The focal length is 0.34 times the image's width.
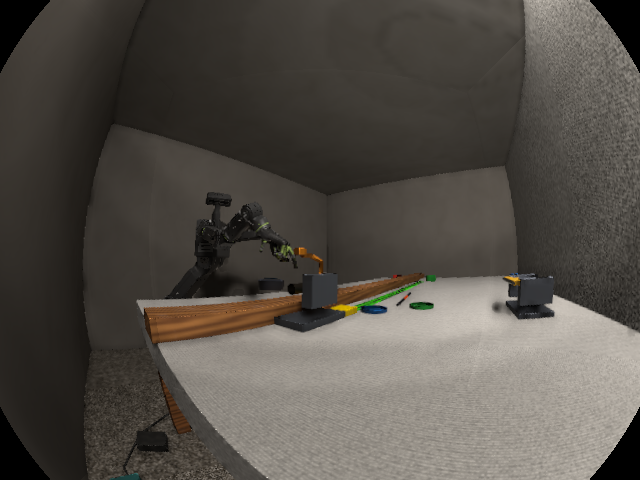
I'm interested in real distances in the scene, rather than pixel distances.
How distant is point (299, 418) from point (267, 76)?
70.36 inches

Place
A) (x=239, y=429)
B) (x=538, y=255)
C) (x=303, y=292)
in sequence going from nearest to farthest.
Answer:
(x=239, y=429)
(x=303, y=292)
(x=538, y=255)

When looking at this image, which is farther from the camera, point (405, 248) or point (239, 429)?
point (405, 248)

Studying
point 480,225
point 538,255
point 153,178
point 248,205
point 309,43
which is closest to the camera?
point 248,205

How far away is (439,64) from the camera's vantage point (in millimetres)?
991

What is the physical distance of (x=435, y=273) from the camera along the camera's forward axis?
2810mm

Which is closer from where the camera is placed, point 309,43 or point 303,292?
point 303,292

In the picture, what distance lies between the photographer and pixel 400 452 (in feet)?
0.425

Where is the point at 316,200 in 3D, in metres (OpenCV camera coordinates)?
(-0.063, -0.714, 3.889)

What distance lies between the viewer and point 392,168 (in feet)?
9.317

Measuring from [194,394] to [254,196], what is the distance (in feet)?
9.227

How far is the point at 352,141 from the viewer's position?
220.5 cm

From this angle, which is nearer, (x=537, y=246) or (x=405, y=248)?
(x=537, y=246)

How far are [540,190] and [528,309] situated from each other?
151.9 cm

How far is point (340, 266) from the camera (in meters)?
3.832

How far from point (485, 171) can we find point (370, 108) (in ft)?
6.940

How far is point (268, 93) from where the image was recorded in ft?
4.700

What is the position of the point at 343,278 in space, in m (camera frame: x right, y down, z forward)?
(0.413, 0.677, 3.770)

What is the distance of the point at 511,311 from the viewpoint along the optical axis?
1.748 feet

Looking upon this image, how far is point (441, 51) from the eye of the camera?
0.873 metres

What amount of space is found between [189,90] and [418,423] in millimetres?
2111

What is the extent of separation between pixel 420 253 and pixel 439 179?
1165 millimetres

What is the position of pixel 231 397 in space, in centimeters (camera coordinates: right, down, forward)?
(-12.3, 21.8, 22.8)
